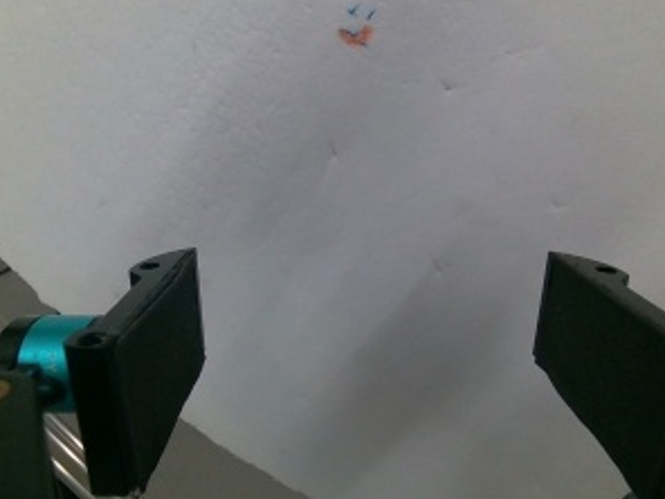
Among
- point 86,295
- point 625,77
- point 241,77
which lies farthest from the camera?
point 86,295

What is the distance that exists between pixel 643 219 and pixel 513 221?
0.105 ft

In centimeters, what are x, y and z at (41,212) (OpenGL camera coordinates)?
(-10.0, 1.3, -16.4)

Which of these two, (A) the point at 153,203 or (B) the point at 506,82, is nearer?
(B) the point at 506,82

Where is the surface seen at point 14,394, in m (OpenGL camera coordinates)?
(-0.042, -0.019, -0.062)

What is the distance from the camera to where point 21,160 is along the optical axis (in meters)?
0.163

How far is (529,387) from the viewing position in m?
0.140

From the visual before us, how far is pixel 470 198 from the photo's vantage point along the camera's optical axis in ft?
0.445

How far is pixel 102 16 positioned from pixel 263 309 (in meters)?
0.104

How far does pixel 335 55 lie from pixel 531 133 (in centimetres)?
5.7

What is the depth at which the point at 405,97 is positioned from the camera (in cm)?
13.5

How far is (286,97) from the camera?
142 mm

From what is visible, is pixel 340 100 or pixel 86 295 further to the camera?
pixel 86 295

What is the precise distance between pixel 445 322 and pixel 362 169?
5.0cm

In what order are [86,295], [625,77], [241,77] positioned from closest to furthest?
[625,77], [241,77], [86,295]

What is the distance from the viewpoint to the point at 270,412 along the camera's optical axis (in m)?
0.158

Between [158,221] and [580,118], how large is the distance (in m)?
0.126

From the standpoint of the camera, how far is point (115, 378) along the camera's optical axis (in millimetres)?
67

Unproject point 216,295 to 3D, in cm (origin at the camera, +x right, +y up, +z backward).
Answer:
(-3.7, -1.5, -15.6)

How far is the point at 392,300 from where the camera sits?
0.473 ft

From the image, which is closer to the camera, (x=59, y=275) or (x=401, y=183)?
(x=401, y=183)

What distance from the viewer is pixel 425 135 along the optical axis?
0.136m

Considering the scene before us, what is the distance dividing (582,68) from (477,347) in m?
0.079
